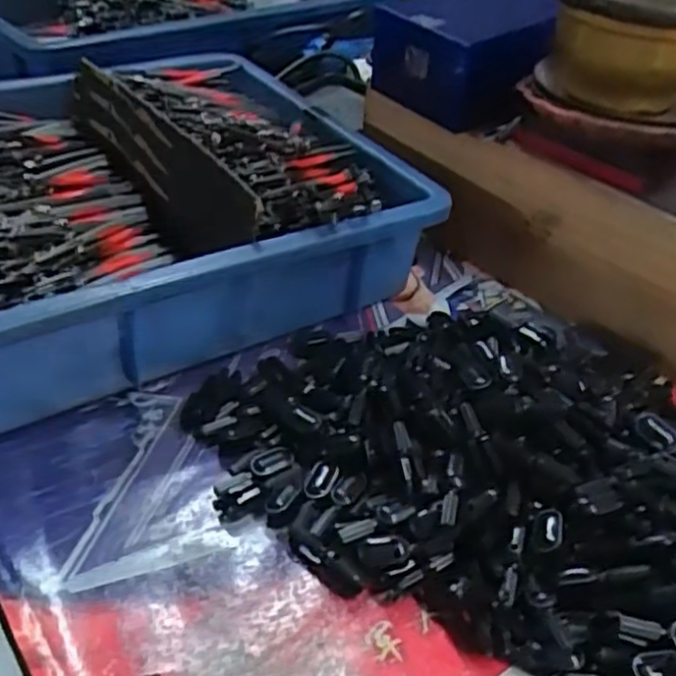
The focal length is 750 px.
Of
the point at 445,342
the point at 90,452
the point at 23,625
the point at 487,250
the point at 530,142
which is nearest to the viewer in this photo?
the point at 23,625

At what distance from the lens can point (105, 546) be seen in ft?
1.112

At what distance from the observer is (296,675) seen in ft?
0.988

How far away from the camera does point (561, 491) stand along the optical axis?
1.118ft

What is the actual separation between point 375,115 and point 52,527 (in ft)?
1.215

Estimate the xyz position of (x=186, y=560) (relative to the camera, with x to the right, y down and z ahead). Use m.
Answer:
(-0.069, 0.101, 0.340)

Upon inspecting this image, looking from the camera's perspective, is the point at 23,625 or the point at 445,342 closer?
the point at 23,625

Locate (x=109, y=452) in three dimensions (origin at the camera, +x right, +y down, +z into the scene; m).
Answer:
(-0.118, 0.059, 0.386)

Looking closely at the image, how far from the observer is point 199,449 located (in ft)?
1.284

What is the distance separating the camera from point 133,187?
0.495m

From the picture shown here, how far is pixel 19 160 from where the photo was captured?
0.479 m

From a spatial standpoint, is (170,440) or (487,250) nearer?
(170,440)

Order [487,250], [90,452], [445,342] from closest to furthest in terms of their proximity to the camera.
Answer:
1. [90,452]
2. [445,342]
3. [487,250]

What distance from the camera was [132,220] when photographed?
47.7 centimetres

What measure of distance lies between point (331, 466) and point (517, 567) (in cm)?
10.2

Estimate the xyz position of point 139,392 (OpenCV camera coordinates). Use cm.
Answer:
(-11.2, 3.1, 41.9)

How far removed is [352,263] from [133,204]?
15.3 cm

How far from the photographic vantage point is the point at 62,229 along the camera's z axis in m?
0.435

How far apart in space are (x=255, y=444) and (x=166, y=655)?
11.3cm

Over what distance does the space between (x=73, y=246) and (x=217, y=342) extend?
99 millimetres

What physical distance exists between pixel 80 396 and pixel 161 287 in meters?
0.080

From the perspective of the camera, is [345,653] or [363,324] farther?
[363,324]

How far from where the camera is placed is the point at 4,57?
0.713 metres
